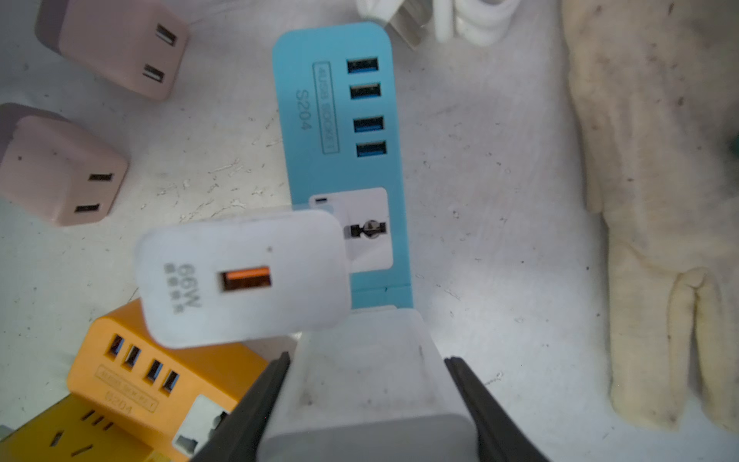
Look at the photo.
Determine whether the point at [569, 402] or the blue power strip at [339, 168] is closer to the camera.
blue power strip at [339, 168]

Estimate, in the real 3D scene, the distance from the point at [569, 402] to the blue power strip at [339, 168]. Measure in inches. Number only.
7.2

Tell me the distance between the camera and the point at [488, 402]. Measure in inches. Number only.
2.8

